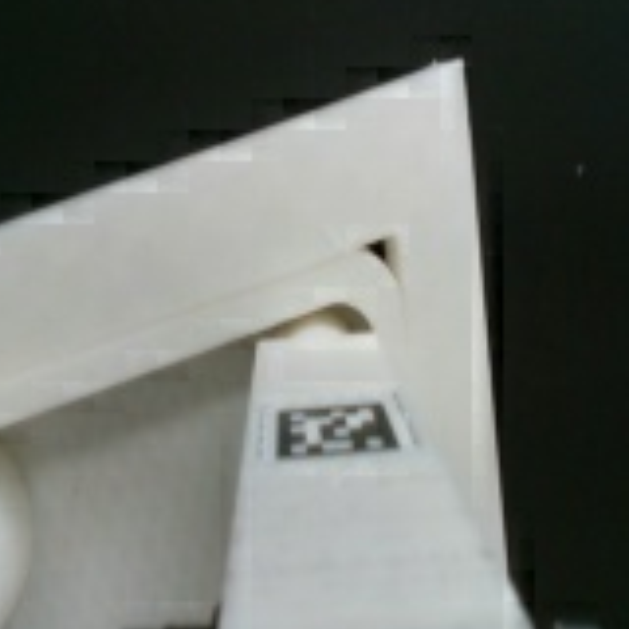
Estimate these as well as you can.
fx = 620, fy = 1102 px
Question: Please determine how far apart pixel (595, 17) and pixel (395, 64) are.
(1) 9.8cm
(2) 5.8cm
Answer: 2

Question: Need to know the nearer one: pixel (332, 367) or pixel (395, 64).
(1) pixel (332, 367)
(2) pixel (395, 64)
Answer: 1

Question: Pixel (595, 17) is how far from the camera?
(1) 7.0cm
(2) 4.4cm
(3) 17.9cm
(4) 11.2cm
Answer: 3

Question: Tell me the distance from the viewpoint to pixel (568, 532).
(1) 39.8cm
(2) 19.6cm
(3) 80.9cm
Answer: 2

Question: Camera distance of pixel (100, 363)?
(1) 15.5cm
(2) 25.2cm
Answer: 1

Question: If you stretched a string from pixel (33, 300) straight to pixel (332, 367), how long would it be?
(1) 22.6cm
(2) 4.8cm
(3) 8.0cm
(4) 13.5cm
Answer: 3

